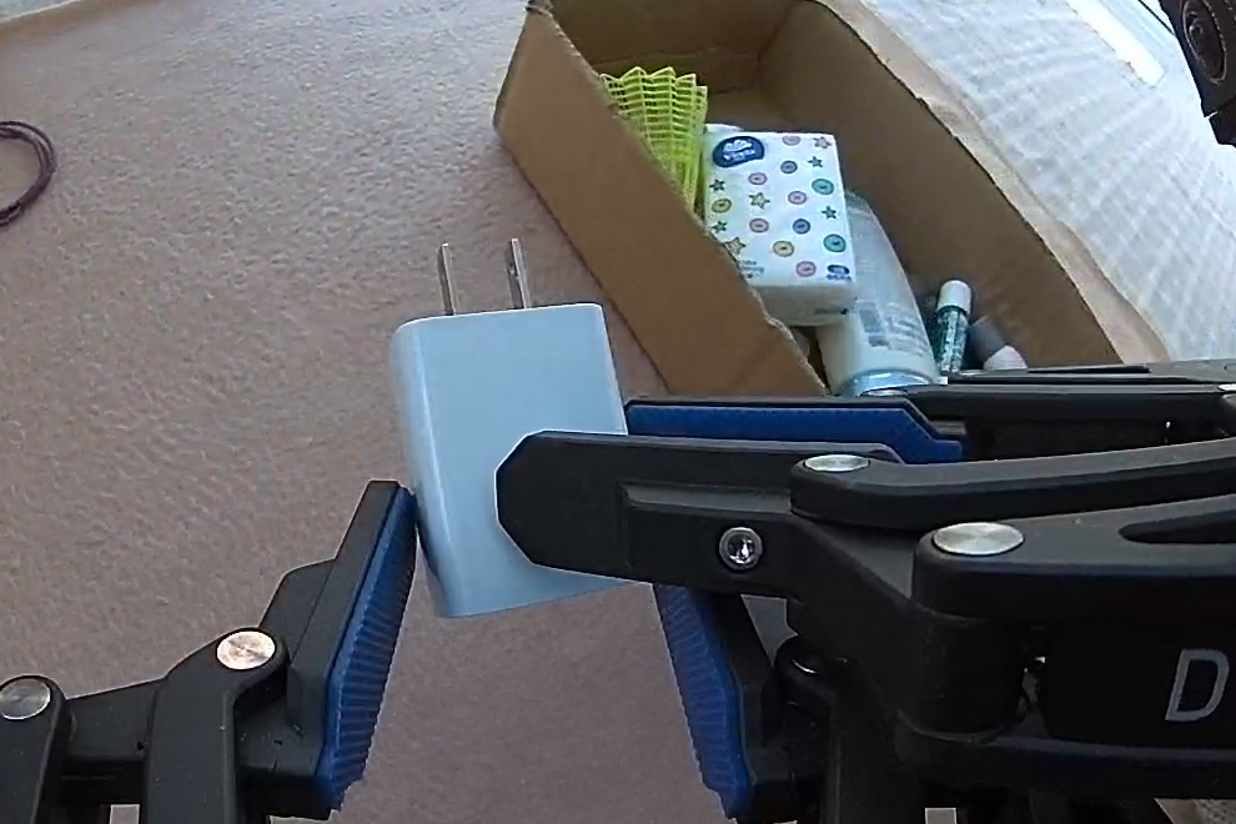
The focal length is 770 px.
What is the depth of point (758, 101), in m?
0.377
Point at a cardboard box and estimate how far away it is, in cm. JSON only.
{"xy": [780, 60], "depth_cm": 36.7}
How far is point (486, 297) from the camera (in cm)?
26.5
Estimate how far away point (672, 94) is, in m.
0.263
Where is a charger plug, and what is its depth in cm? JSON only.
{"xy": [482, 382], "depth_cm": 11.7}
